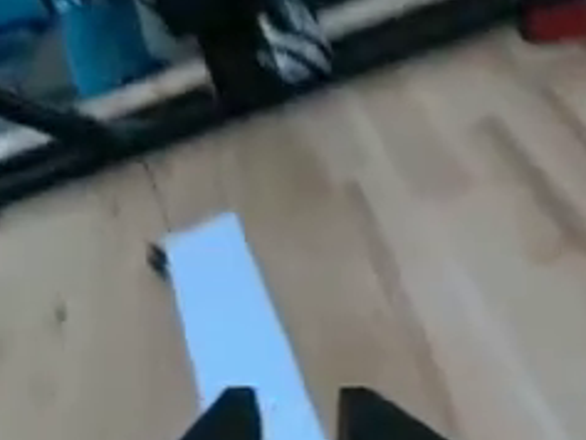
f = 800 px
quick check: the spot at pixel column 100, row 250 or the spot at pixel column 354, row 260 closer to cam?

The spot at pixel column 354, row 260.

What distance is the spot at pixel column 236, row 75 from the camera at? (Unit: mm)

~718 mm.

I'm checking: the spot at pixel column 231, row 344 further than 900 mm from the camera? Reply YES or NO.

NO.

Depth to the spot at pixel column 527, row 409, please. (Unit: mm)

~371 mm.

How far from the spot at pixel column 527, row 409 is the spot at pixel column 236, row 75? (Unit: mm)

~437 mm.

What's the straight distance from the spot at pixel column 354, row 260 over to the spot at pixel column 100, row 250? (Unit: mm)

~214 mm.

